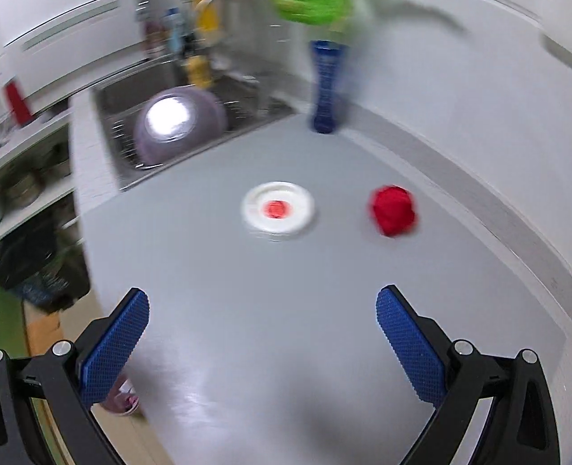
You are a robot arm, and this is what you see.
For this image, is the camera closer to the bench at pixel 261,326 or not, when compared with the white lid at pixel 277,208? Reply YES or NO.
YES
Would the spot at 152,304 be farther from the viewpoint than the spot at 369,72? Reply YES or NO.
NO
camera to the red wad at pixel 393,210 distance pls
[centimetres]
34.3
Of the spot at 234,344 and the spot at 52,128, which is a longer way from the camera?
spot at 52,128
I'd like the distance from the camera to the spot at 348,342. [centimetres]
28.4
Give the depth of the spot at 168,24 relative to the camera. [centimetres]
80.7
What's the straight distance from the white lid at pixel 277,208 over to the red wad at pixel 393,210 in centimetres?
15.9
